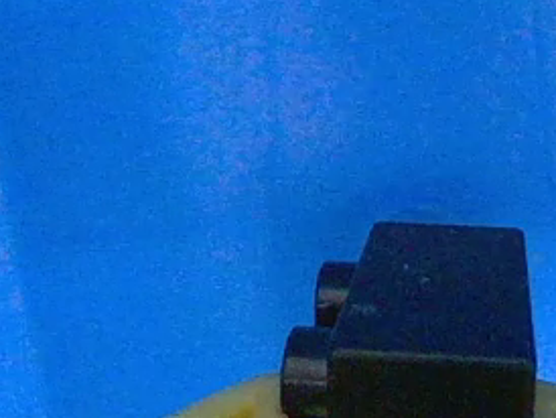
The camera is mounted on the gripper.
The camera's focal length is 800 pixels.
Could you estimate how far point column 522, row 222 is from the camera? Reply in plain English. 0.121 meters from the camera.
Point column 149, row 350: more than 0.3 meters from the lens or not? (Y/N) N.
From the viewpoint of this shot, is point column 378, row 179 under 0.21 meters away? (Y/N) Y.
How far into the scene is point column 542, row 364, counting from the camera? Reply in plain English. The depth is 0.125 meters.
distance from camera to point column 274, row 281? Reply in plain English. About 0.129 meters from the camera.
Let me know the depth of point column 256, row 193. Reply in plain English. Close to 0.127 meters.
